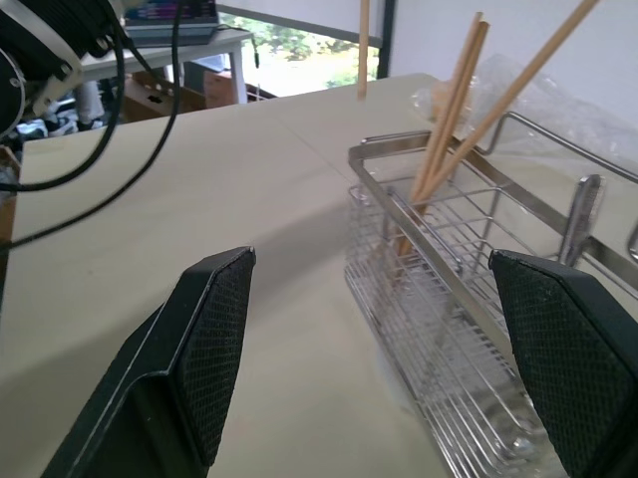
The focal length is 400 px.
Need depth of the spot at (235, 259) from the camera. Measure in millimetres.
Roughly 89 mm from the viewpoint.
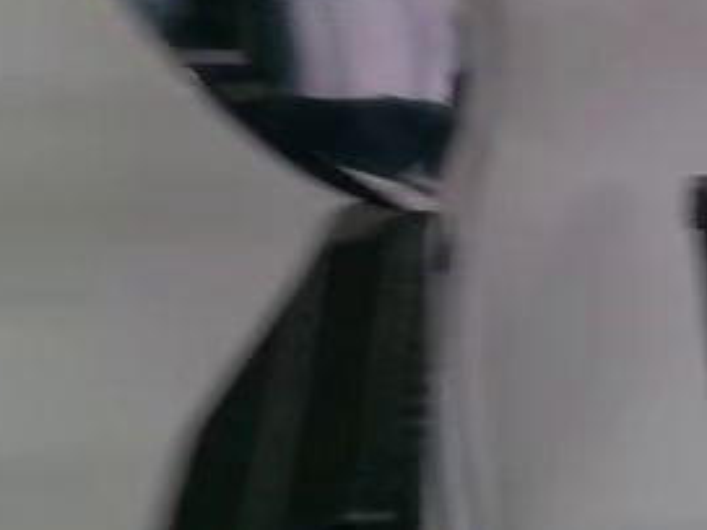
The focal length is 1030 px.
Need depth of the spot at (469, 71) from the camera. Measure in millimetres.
Roughly 102 mm from the viewpoint.
